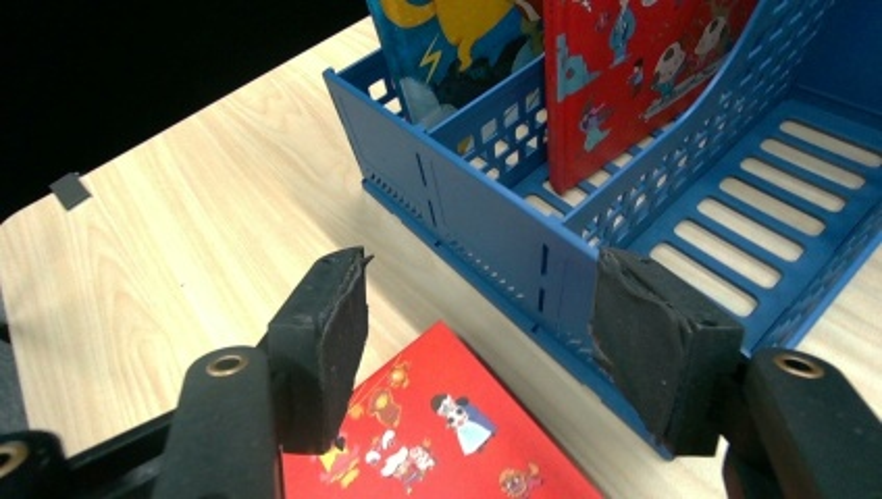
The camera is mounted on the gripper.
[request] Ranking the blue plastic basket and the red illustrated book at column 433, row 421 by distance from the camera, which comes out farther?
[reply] blue plastic basket
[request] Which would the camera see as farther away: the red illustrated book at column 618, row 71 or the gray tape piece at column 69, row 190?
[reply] gray tape piece
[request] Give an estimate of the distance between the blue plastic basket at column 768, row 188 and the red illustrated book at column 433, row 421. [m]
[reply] 0.245
